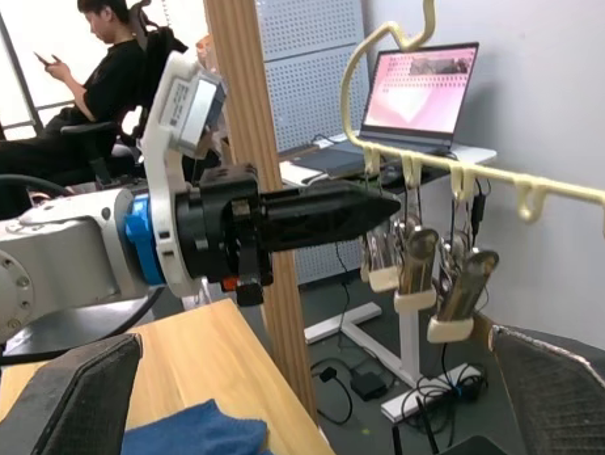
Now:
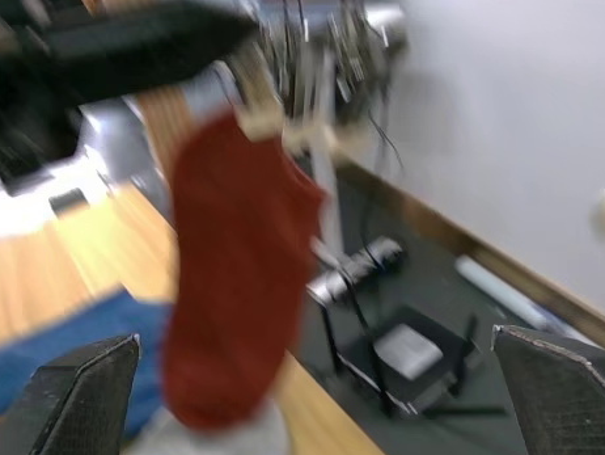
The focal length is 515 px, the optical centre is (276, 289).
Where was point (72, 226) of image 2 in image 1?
[172, 330]
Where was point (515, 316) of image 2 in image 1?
out of view
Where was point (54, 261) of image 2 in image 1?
[153, 363]
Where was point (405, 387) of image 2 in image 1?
out of view
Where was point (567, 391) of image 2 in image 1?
on the gripper
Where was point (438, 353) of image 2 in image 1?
out of view
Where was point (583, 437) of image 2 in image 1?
on the gripper
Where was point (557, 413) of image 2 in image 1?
on the gripper
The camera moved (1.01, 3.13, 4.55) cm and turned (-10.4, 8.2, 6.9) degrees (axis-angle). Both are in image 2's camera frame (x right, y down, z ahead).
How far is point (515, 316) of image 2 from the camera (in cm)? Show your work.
In image 1: out of view, so can't triangulate
Estimated depth ≈ 127.0 cm
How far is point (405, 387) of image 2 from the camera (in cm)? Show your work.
In image 1: out of view, so can't triangulate
Estimated depth ≈ 109.5 cm
